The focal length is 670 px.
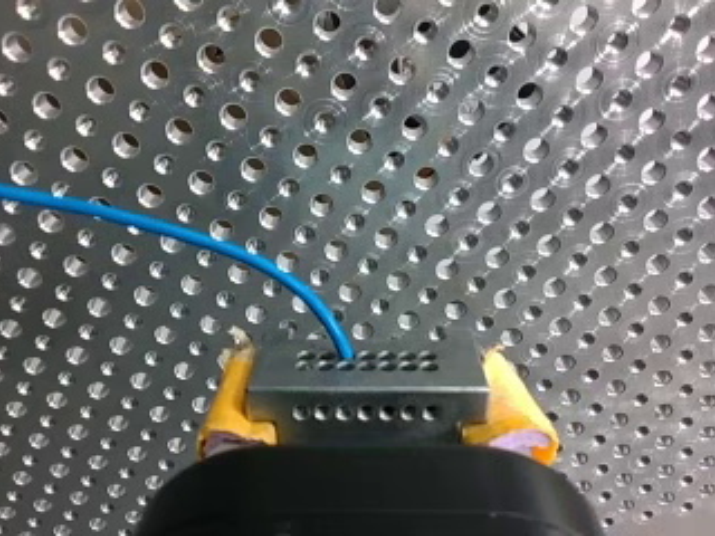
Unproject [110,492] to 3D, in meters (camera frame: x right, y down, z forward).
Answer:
(-0.122, 0.111, 0.329)

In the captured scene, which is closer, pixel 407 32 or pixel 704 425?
pixel 407 32

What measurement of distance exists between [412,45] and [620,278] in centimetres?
12.5

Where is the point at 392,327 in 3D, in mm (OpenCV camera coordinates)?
(14, 25, 280)

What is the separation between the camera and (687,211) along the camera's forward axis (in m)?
0.256

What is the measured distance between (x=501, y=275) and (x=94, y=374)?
0.178m

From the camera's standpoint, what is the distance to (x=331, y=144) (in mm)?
240

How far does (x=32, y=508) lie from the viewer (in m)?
0.332

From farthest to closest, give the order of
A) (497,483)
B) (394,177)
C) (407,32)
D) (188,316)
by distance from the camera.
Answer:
1. (188,316)
2. (394,177)
3. (407,32)
4. (497,483)

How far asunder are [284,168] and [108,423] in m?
0.151

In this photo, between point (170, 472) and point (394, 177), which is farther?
point (170, 472)

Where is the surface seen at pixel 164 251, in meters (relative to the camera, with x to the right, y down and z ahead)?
(-0.075, -0.006, 0.261)

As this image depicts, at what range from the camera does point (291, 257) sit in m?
0.269

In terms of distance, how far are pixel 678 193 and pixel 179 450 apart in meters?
0.241

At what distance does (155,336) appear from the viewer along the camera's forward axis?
281 millimetres

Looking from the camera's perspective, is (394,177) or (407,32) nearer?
(407,32)

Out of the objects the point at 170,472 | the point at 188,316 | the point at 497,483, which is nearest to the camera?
the point at 497,483

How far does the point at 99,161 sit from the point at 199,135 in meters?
0.038

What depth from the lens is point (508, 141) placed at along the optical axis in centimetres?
24.1

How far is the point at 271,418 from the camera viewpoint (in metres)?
0.114

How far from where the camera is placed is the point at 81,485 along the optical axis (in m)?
0.325

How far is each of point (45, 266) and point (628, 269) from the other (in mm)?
230

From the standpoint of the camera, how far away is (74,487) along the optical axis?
0.326m
